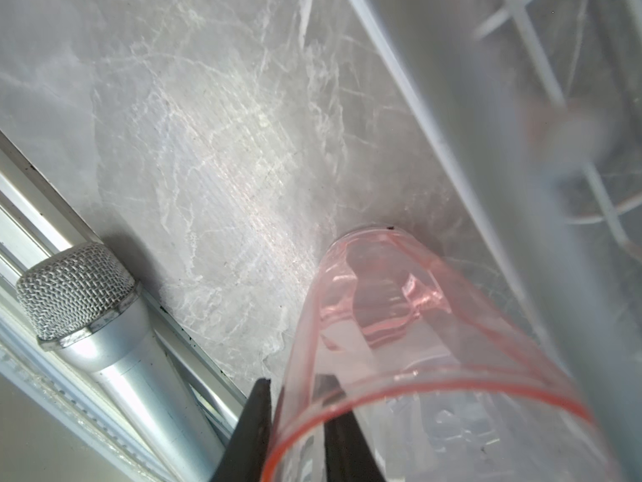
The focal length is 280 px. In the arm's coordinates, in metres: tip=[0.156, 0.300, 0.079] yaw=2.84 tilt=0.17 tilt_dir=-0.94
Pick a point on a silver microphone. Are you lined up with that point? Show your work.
Silver microphone: at (83, 305)
Where the gripper would land: (315, 284)
Error right in the picture ≈ -0.106 m
Error up in the picture ≈ 0.003 m
Picture right, in the arm's axes = (cos(yaw), sin(yaw)) = (cos(2.84), sin(2.84)) = (-0.955, 0.297)
Picture up, in the arm's axes = (-sin(yaw), cos(yaw)) = (-0.297, -0.955)
Move = error right × picture right + error up × picture up = -0.106 × (-0.955, 0.297) + 0.003 × (-0.297, -0.955) = (0.100, -0.034) m
Goal = tip + move = (0.156, 0.300) + (0.100, -0.034) = (0.256, 0.266) m
Distance to move = √(0.100² + (-0.034)²) = 0.106 m
Lined up (within 0.02 m)? 0.106 ≥ 0.02, so no
